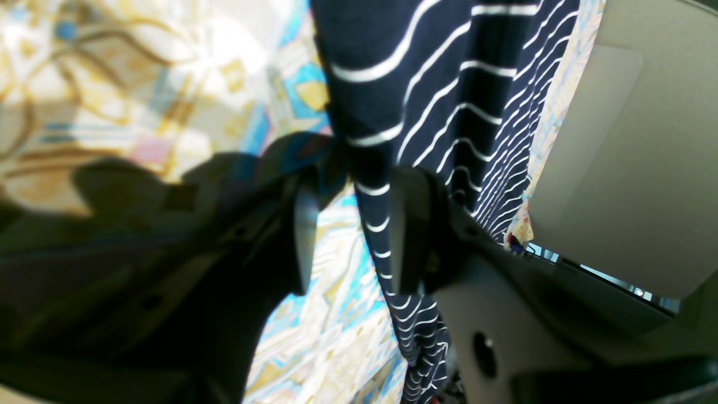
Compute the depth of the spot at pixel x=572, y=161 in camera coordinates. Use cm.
76.9 centimeters.
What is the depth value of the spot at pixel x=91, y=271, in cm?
6.6 centimeters.
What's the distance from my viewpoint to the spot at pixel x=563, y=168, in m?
0.798 meters.
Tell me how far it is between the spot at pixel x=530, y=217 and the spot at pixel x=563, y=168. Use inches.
9.0 inches.
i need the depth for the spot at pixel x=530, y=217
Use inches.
38.6 inches.
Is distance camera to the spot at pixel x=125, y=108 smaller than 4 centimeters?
No.
